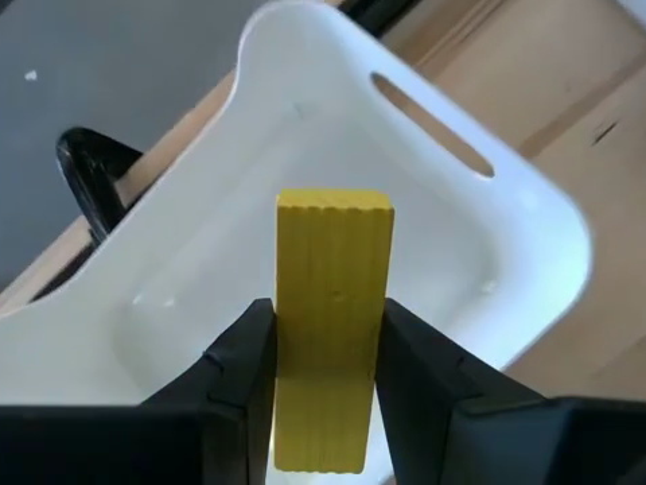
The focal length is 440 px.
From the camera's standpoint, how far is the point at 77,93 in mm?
1264

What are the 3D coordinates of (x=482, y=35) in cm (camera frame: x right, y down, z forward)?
(7.8, -10.2, 22.1)

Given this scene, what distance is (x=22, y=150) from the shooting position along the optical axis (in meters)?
1.279

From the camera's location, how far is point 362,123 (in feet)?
0.684

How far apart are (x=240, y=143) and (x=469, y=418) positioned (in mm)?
166

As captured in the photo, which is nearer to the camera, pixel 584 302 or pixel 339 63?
pixel 339 63

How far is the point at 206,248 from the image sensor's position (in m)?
0.228

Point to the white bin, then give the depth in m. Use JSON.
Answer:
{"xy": [442, 214], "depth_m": 0.215}

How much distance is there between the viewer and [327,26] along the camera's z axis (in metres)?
0.156

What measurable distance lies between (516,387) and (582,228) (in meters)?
0.081

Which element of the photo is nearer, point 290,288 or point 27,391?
point 290,288

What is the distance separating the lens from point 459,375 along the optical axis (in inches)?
2.79

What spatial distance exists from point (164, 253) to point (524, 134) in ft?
0.614

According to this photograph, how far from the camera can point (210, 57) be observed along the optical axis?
1209 mm

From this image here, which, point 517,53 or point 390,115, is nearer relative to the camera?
point 390,115

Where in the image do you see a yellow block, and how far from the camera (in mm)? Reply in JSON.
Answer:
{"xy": [331, 324], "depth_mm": 94}

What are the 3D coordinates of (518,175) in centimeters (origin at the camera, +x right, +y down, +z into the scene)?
(6.0, -2.1, 14.1)

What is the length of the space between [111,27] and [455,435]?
1527mm

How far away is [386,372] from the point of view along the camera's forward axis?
0.087 metres
